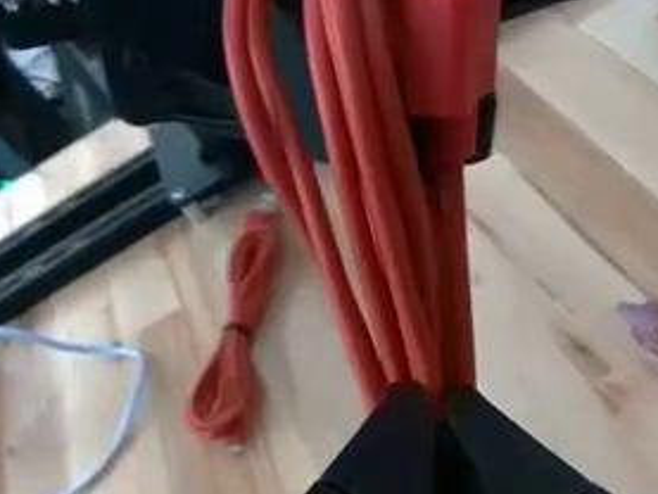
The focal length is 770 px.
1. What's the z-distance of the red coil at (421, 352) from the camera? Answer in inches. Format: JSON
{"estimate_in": 4.1}
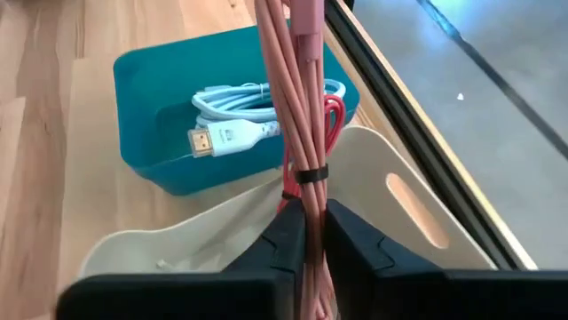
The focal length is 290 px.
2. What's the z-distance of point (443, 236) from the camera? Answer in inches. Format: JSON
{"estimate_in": 7.3}
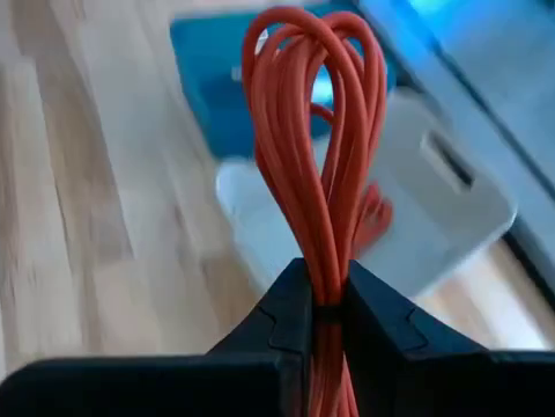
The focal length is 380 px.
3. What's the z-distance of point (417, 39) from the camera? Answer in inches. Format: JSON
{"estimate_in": 77.7}
